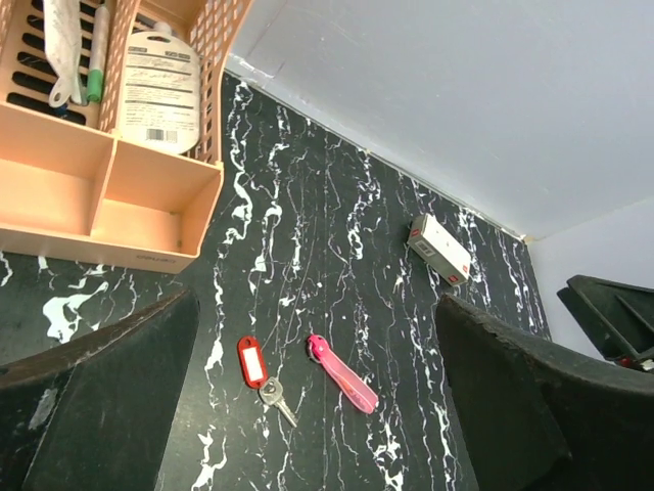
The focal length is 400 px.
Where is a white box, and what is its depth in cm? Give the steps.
Location: (430, 239)
Edge pixels: (413, 223), (467, 277)
Apparent size = √((467 − 413)² + (277 − 223)²) = 76 px
Physical size ≈ 12.0 cm
Distance = focal length × physical size / apparent size = 400 × 12.0 / 76 = 63.2 cm
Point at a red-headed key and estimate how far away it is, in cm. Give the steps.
Location: (252, 365)
Edge pixels: (245, 336), (259, 387)
Apparent size = √((259 − 245)² + (387 − 336)²) = 53 px
Physical size ≈ 4.8 cm
Distance = focal length × physical size / apparent size = 400 × 4.8 / 53 = 36.2 cm
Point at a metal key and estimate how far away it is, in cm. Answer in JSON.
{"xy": [271, 393], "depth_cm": 37.8}
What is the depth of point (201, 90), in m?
0.397
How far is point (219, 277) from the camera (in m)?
0.394
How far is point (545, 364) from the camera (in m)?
0.079
